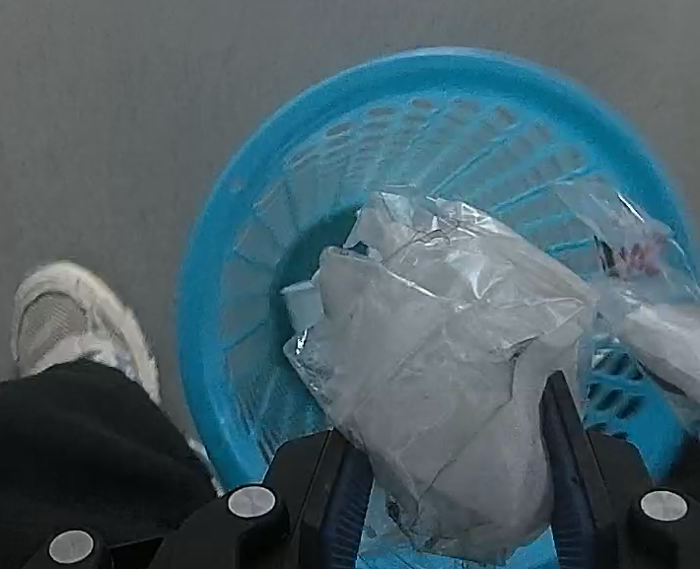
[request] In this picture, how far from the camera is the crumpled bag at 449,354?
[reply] about 4.0 inches
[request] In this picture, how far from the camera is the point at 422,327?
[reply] about 4.1 inches
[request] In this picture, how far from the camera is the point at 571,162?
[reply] about 12.4 inches
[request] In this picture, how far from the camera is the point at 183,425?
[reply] about 19.1 inches
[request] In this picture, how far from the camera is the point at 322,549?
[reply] about 3.1 inches
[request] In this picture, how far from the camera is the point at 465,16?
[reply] about 20.6 inches
